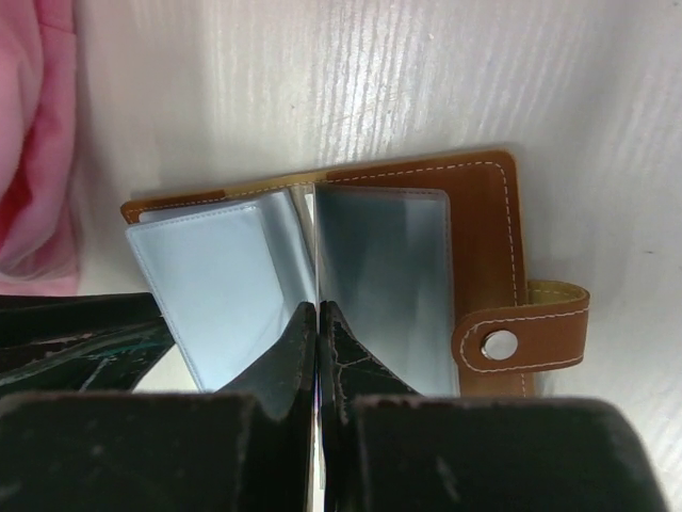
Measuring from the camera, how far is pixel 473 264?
14.5 centimetres

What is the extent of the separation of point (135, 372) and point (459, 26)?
181mm

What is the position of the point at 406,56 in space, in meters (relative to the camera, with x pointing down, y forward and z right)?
(-0.055, 0.128, 0.018)

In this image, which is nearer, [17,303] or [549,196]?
[549,196]

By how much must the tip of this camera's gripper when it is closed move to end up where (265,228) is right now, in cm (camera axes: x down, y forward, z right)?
(-2.7, 1.0, -1.9)

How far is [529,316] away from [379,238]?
50mm

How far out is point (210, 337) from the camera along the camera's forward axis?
177 mm

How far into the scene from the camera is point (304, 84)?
14.3cm

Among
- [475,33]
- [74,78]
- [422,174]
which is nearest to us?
[475,33]

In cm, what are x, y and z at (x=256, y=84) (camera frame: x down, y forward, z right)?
(-5.6, 14.9, -2.8)

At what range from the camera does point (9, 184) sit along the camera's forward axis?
0.554ft

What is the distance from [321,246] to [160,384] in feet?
0.456

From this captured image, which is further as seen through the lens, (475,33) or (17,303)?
(17,303)

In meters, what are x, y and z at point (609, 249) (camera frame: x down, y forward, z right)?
(-0.002, 0.132, 0.075)

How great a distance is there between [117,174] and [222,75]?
0.074 metres

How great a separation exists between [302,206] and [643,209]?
0.331 feet

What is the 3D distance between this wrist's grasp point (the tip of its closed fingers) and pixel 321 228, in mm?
30

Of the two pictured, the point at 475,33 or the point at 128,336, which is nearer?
the point at 475,33

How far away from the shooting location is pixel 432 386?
155 millimetres

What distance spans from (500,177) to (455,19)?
0.143 ft

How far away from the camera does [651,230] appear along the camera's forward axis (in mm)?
125

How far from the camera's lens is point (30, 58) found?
0.477 ft

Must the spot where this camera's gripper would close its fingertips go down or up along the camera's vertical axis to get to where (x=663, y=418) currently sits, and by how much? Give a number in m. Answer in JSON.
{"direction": "down", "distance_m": 0.034}

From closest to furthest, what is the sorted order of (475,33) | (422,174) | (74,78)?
(475,33)
(422,174)
(74,78)

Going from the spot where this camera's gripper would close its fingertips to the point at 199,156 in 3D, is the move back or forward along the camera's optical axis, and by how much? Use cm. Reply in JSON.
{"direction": "forward", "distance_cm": 2.3}

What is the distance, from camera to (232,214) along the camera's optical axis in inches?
6.15

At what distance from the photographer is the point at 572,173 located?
0.126m
